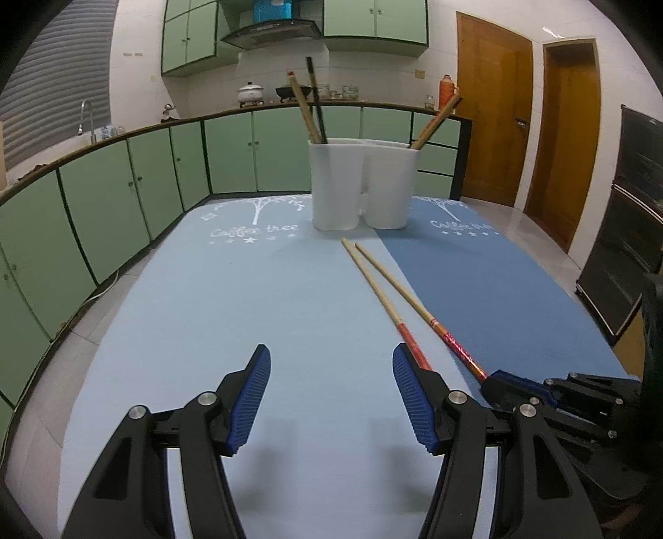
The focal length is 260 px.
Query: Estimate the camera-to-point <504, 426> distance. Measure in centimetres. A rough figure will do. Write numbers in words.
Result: six centimetres
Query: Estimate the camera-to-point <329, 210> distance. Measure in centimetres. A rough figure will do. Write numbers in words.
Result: thirty-four centimetres
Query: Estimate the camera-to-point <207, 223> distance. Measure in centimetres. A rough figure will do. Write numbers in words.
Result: thirty-eight centimetres
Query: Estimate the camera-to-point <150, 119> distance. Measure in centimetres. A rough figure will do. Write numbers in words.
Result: one hundred forty-nine centimetres
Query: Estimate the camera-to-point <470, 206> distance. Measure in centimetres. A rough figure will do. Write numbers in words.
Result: two hundred five centimetres
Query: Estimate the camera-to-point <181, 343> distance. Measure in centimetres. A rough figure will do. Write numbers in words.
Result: nineteen centimetres
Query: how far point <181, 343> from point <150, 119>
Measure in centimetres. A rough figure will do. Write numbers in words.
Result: two hundred fifty-one centimetres
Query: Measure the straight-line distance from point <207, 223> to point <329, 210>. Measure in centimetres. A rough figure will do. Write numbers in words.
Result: twenty-one centimetres
